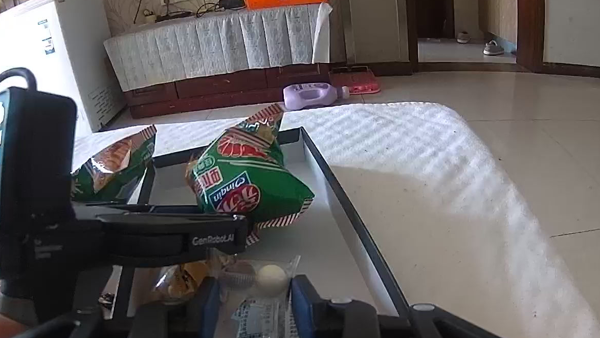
Measured across, the small sweet at pixel (270, 278) comes to 1.2 cm.
The z-distance from the camera to the small sweet at pixel (270, 278) is 13.5 cm.
